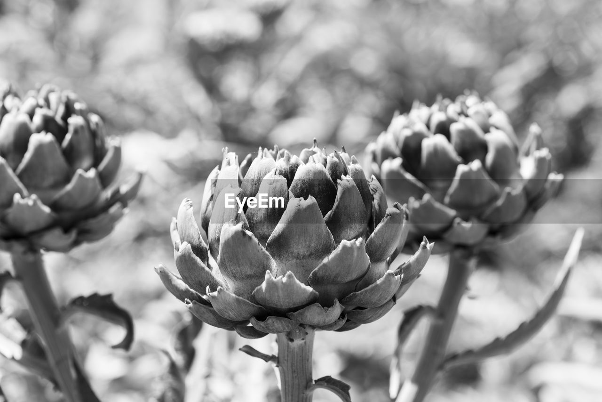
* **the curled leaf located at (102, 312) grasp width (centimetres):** 1.4
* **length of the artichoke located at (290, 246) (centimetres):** 11.1
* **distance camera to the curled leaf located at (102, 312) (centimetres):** 48.9
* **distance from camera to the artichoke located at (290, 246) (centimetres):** 36.6
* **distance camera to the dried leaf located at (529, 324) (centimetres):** 51.9
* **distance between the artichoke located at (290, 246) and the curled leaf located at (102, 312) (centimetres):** 16.5
